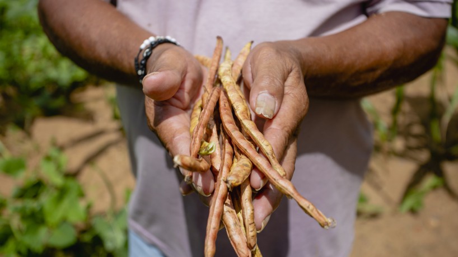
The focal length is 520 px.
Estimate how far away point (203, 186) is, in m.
0.522
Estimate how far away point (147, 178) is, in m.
0.701
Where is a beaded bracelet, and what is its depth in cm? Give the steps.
Location: (148, 52)
Edge pixels: (135, 70), (166, 36)
Size in the image = √((166 - 135)² + (70 - 36)²) = 46 px
Physical size ≈ 5.5 cm
Distance from the camera = focal length × physical size / size in the image = 520 × 5.5 / 46 = 62.2 cm
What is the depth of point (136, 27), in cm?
65.9
